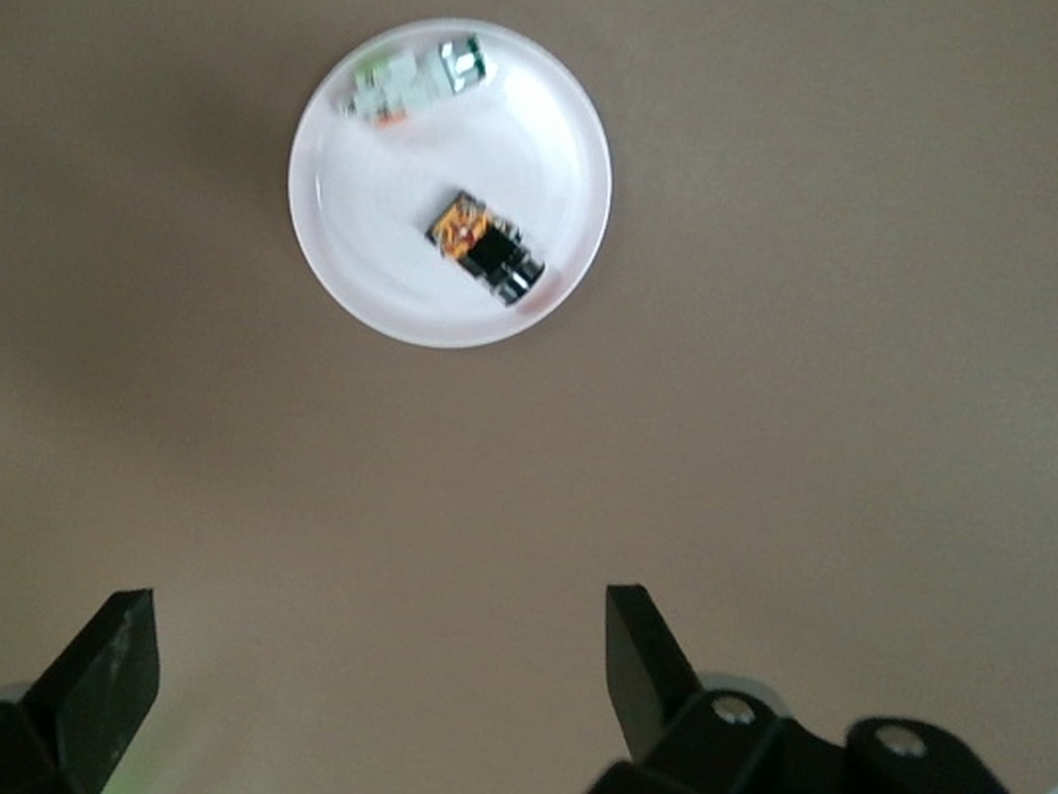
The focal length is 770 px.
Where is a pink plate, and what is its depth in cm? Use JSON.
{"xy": [377, 249], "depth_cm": 46.2}
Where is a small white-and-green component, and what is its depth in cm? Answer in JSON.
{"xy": [421, 79], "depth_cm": 40.0}
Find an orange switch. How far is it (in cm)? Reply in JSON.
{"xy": [486, 245], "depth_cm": 43.4}
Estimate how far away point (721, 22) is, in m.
0.417
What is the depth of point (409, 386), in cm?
49.1
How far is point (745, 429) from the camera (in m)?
0.487
